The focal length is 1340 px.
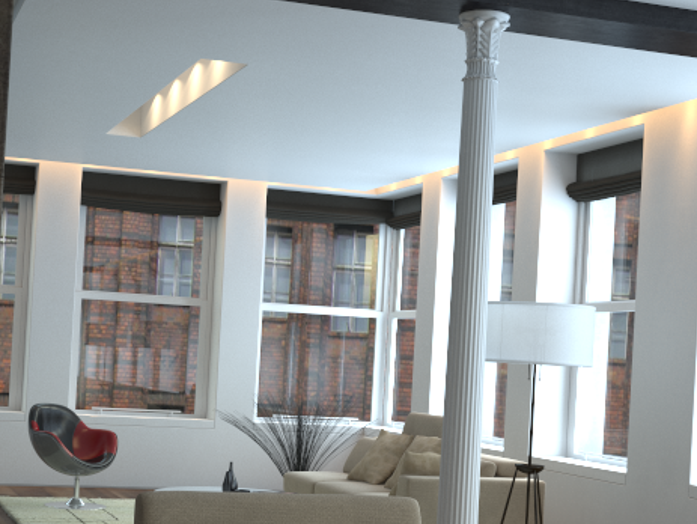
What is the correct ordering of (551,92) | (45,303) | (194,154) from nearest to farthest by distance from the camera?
1. (551,92)
2. (194,154)
3. (45,303)

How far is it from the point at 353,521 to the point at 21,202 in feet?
31.6

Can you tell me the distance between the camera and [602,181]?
9.92 m

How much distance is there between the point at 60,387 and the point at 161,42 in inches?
225

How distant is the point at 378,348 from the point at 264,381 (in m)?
1.27

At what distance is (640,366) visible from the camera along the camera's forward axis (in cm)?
887

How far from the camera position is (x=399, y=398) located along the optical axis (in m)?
13.4

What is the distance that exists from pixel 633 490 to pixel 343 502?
18.5 feet

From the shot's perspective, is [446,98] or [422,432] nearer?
[446,98]

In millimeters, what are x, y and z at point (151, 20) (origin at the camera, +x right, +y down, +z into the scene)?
(-1011, -1233, 6860)

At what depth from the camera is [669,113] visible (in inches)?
348

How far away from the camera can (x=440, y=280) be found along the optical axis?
12018mm

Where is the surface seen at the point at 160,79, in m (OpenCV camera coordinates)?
(-1.17, -1.13, 8.30)

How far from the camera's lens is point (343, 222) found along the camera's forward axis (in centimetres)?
1361

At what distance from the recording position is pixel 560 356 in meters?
8.02

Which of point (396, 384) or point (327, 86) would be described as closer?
point (327, 86)

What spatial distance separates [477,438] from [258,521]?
2620 millimetres

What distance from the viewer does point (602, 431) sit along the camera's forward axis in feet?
32.3

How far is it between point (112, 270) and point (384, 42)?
20.9 feet

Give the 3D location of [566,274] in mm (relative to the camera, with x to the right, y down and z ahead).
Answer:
(1664, 104, 10367)

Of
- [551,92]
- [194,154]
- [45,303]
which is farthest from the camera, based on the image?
[45,303]

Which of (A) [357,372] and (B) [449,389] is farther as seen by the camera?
(A) [357,372]

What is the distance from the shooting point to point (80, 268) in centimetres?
1276
